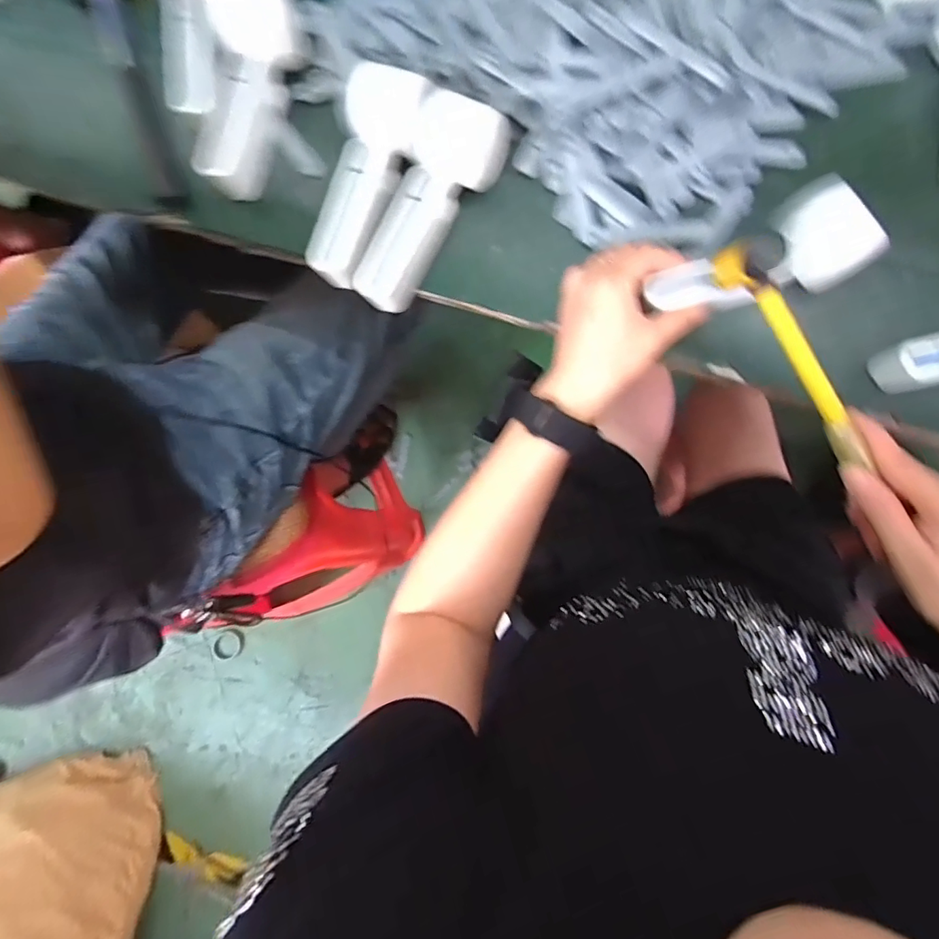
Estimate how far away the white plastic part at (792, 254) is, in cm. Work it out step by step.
Opposite edges: (650, 309), (852, 188)
Actual size ~ 16.7 cm
Size in the image = sqrt((852 - 650)**2 + (309 - 188)**2) = 235 px
Focal length ~ 510 px
Distance = focal length * actual size / size in the image = 510 * 16.7 / 235 = 36.2 cm
